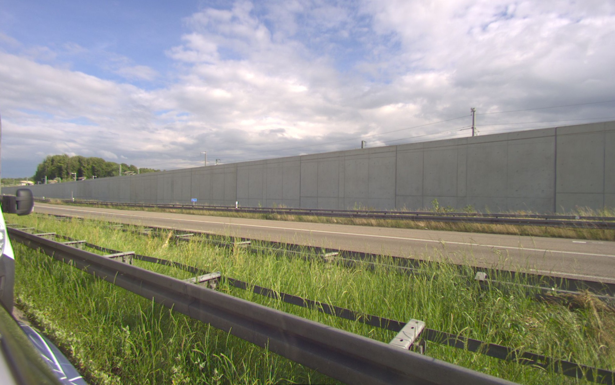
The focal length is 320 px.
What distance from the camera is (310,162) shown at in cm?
3101

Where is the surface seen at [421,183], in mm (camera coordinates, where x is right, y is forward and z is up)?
(8973, 24130, 565)

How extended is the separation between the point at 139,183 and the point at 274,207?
122ft

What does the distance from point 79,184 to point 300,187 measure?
68635 mm

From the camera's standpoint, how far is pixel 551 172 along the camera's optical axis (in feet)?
62.9

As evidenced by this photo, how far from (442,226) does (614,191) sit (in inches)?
377

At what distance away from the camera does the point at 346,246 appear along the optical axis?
10.5 metres

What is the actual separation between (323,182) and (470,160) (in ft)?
41.0

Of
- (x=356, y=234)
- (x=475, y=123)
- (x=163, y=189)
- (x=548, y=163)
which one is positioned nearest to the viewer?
(x=356, y=234)

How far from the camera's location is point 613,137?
57.3ft

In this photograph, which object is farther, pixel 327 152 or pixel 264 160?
pixel 264 160

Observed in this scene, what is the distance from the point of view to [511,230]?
49.9ft

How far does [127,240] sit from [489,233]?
50.8 ft

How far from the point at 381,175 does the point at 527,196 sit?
32.7ft

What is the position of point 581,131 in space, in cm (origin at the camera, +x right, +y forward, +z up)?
(1596, 1833, 334)

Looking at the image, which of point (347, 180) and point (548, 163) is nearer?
point (548, 163)

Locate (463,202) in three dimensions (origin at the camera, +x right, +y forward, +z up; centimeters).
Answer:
(1116, 2226, -73)

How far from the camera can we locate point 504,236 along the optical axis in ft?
46.8

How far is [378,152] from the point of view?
26.4m

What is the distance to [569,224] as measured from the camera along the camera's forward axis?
13960 millimetres

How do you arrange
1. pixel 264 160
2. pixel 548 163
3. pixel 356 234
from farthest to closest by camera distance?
pixel 264 160, pixel 548 163, pixel 356 234

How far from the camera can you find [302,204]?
31448 mm

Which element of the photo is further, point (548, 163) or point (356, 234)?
point (548, 163)
